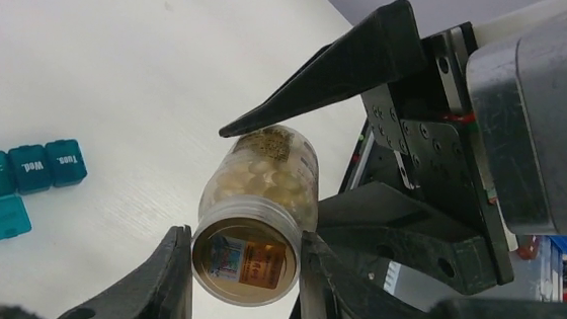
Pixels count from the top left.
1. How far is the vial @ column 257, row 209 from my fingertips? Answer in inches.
0.7
